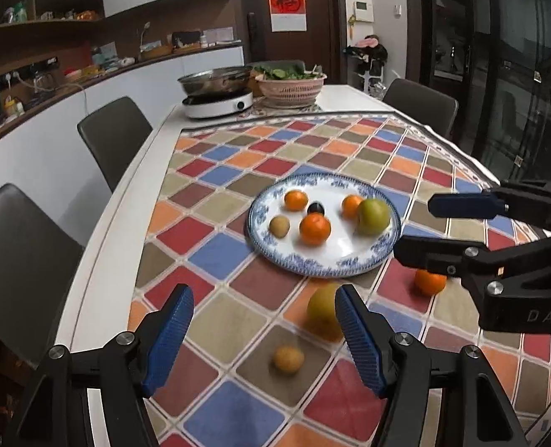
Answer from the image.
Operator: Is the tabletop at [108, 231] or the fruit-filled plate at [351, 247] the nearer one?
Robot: fruit-filled plate
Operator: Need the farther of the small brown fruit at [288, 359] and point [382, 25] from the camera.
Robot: point [382, 25]
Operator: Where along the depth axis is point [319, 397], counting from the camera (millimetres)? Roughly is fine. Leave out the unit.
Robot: 190
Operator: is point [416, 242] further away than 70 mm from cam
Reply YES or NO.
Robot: YES
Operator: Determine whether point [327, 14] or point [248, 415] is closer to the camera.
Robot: point [248, 415]
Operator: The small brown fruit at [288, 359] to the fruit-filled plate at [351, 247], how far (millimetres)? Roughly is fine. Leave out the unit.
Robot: 171
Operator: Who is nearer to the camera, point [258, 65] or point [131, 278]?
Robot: point [131, 278]
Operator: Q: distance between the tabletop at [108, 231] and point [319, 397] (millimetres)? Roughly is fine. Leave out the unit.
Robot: 407
